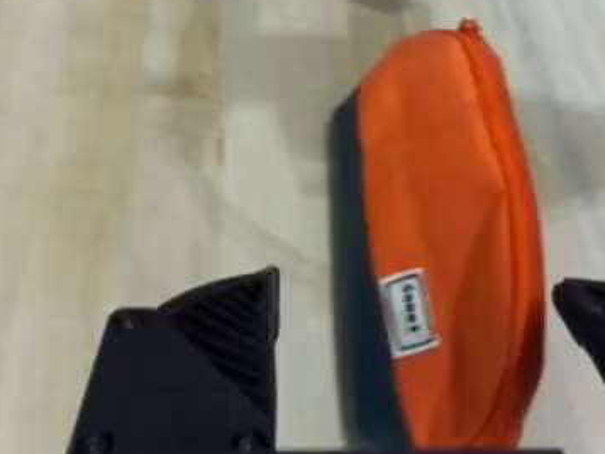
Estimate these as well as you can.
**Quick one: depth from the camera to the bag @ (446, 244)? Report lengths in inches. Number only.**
10.1

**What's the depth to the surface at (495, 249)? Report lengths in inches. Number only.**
9.3

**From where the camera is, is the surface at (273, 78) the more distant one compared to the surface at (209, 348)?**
Yes.

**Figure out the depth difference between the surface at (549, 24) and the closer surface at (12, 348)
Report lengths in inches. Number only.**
8.5

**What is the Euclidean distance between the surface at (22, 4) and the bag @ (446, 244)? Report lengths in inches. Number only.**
10.6

